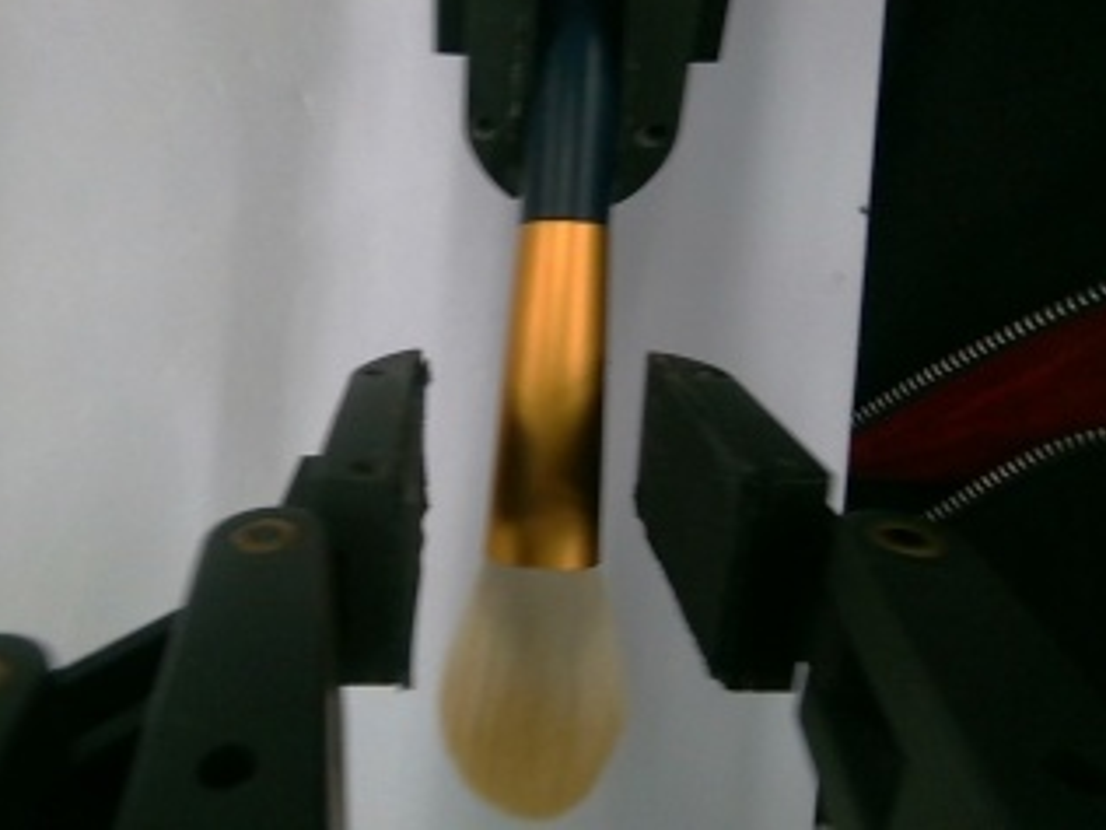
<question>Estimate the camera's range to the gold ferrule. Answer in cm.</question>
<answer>10.0 cm</answer>
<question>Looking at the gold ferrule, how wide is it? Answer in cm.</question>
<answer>1.3 cm</answer>
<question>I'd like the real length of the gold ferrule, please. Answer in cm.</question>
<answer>4.5 cm</answer>
